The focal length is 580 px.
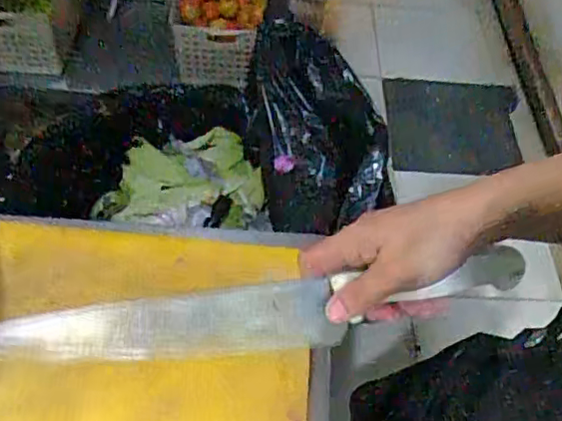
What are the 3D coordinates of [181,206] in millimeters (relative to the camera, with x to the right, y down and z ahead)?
(-182, -8, 1065)

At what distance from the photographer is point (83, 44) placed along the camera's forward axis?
103.7 cm

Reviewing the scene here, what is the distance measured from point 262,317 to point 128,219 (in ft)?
2.360

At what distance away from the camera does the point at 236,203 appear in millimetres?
1076

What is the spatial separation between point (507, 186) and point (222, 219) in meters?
0.756

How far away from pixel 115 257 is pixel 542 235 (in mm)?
319

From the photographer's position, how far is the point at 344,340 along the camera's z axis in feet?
1.325

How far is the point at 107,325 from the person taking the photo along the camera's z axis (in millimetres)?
385

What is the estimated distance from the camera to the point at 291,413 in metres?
0.400

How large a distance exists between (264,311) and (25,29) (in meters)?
0.848

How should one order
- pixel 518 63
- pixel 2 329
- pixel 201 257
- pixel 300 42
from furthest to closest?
pixel 518 63
pixel 300 42
pixel 201 257
pixel 2 329

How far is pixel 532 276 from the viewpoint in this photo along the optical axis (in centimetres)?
40.4

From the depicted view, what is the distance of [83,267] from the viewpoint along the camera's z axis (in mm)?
469

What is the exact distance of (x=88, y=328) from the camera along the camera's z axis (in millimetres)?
384

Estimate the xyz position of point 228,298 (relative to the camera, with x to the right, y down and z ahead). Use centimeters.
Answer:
(-3.5, 5.9, 39.0)

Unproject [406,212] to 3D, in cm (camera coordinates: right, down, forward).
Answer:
(8.0, 0.2, 37.2)

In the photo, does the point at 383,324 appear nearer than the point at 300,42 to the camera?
Yes

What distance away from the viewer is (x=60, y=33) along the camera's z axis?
1026 millimetres

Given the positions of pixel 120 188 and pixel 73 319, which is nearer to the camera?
pixel 73 319

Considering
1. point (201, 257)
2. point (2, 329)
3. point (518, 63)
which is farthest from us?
point (518, 63)

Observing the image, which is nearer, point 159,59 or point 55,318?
point 55,318

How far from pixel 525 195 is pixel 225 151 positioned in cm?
77.5

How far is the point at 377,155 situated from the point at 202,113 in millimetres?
338
